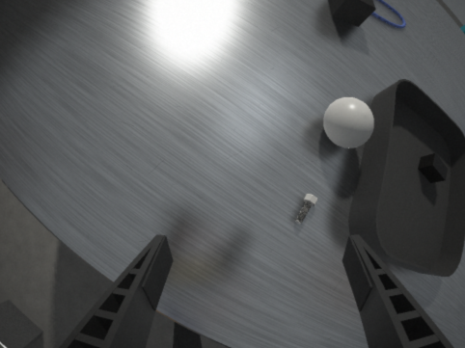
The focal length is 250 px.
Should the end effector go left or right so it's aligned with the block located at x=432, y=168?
I'm going with right.

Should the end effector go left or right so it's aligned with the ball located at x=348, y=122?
I'm going with right.

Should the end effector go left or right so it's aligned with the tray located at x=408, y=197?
I'm going with right.

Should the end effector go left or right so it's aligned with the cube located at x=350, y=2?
I'm going with right.

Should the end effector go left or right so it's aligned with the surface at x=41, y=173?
I'm going with left.

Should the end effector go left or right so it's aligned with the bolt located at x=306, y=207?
I'm going with right.

